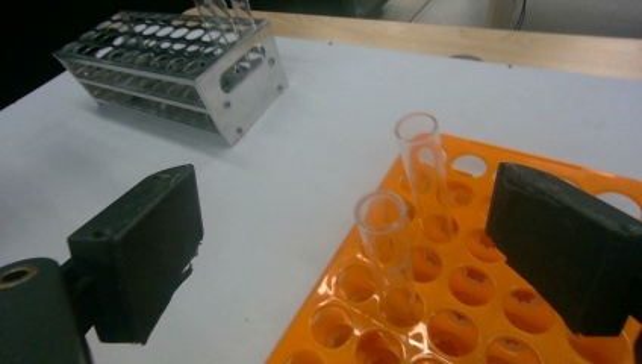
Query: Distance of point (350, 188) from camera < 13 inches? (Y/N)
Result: Y
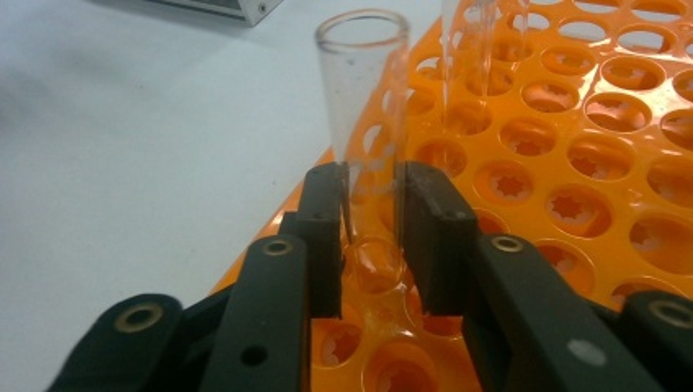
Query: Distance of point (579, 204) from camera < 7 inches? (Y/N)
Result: Y
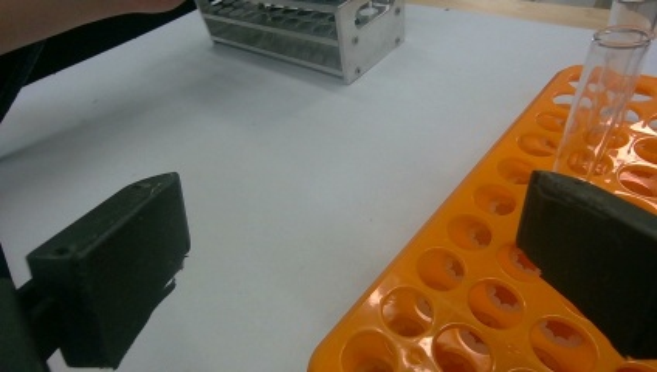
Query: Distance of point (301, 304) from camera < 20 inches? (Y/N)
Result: Y
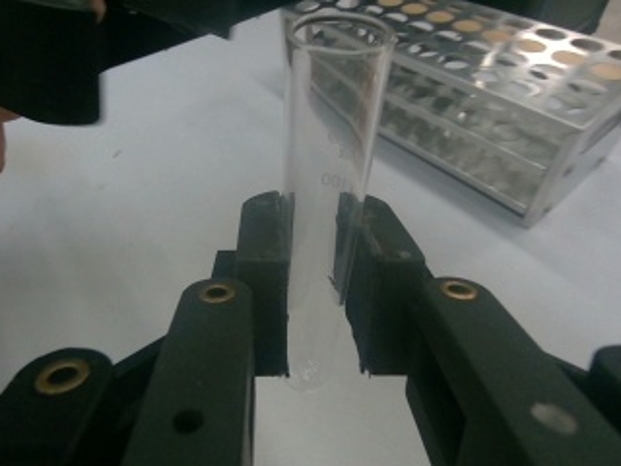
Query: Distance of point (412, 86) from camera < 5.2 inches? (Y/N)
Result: N
